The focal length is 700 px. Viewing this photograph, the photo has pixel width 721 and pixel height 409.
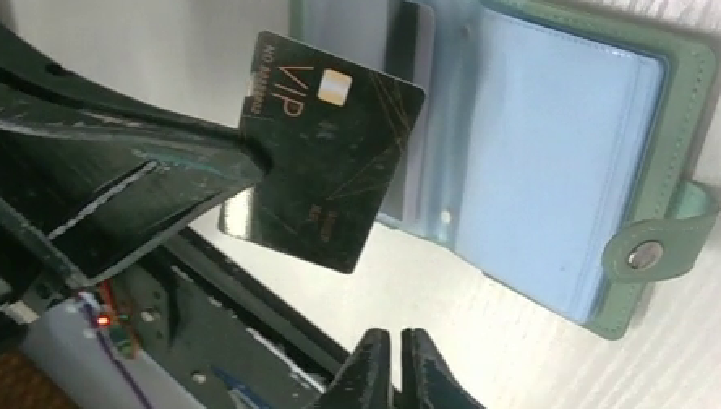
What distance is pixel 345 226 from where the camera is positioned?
0.820 feet

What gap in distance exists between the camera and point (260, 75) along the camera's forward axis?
23.1 cm

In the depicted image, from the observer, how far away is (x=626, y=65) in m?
0.196

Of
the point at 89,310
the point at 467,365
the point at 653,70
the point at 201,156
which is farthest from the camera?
the point at 89,310

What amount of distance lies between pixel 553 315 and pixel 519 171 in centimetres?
6.2

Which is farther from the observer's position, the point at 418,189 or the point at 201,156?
the point at 418,189

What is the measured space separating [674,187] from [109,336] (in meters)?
0.459

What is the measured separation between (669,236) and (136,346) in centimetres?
43.7

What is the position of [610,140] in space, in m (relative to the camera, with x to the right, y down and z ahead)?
(0.074, -0.019, 0.207)

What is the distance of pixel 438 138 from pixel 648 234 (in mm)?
94

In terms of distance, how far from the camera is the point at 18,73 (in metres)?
0.244

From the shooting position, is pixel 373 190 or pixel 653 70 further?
pixel 373 190

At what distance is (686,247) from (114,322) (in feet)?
1.436

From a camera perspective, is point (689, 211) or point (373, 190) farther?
point (373, 190)

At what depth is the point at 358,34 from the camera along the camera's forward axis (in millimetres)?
260

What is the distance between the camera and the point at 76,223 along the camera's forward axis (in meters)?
0.250

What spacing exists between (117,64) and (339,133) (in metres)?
0.206

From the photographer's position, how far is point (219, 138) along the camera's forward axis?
0.239 m

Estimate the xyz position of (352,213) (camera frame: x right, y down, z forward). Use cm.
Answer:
(-0.3, 0.3, 24.8)

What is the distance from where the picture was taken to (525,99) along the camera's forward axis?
22.3 cm

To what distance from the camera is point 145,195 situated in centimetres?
24.8

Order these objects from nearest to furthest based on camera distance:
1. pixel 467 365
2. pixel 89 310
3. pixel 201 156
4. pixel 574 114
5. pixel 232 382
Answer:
pixel 574 114 < pixel 201 156 < pixel 467 365 < pixel 232 382 < pixel 89 310

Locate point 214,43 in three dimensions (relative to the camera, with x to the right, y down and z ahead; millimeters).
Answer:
(-66, -73, 330)
